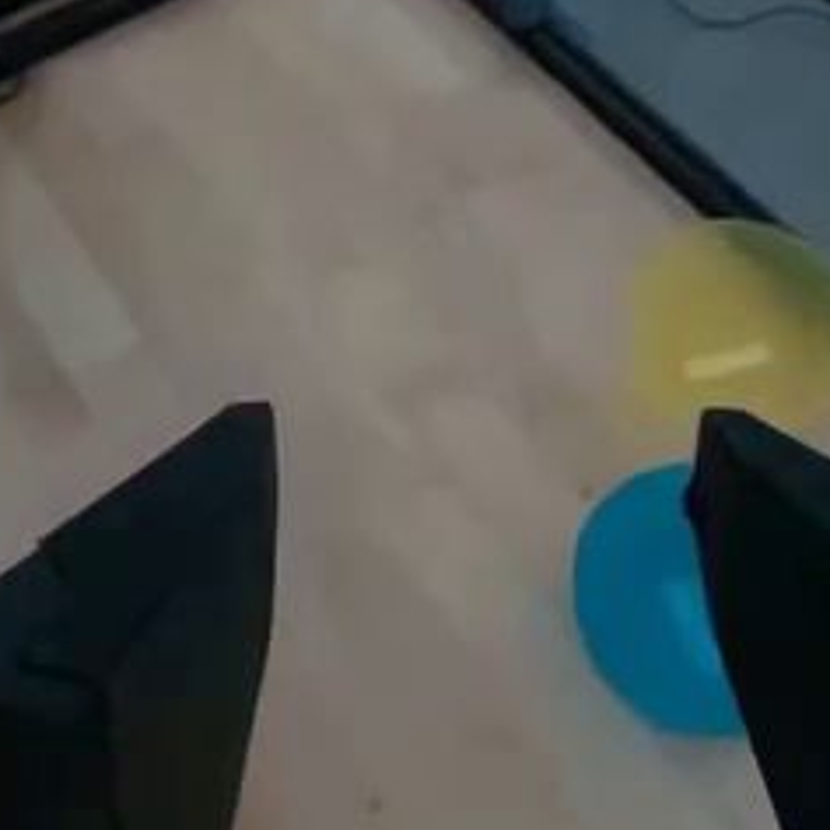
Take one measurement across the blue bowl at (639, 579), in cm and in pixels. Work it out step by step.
Physical size ≈ 10.5 cm
Edges: (620, 486), (672, 729)
Size in pixels = √((672 − 620)² + (729 − 486)²) = 249 px
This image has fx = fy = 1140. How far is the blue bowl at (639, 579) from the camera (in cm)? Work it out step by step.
Distance from the camera = focal length × physical size / size in pixels = 1140 × 10.5 / 249 = 48.1 cm
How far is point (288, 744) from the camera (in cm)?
49.1
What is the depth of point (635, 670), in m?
0.50
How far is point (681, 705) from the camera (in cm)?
49.3
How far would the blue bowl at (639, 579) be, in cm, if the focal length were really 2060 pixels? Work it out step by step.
Distance from the camera = focal length × physical size / size in pixels = 2060 × 10.5 / 249 = 86.9 cm
